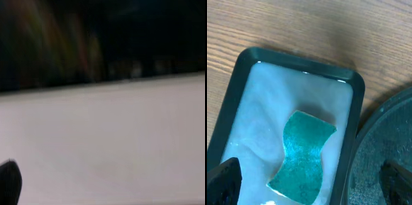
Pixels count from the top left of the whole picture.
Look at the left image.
From the point at (176, 11), how far is the point at (70, 54)? Give it in inches. No need to be exact. Reply in plain English.
Answer: Going straight from the point at (176, 11) to the point at (70, 54) covers 12 inches.
between the point at (24, 53) and the point at (176, 11) which is further from camera
Reply in plain English.
Answer: Of the two, the point at (24, 53) and the point at (176, 11), the farther is the point at (24, 53).
From this vantage point, how far off is the point at (70, 54)? Give it in inches. No need to be exact. Reply in plain English.
Answer: The estimated depth of the point at (70, 54) from the camera is 26 inches.
Tell me how far into the scene the point at (3, 41) sits, measured from the camera. Give it in inches. No need to be exact. Reply in plain English.
Answer: The distance from the camera to the point at (3, 41) comes out to 28 inches.
the depth at the point at (59, 23)? Give it in inches. No need to be exact. Reply in plain English.
Answer: Looking through the camera, the point at (59, 23) is about 26 inches away.
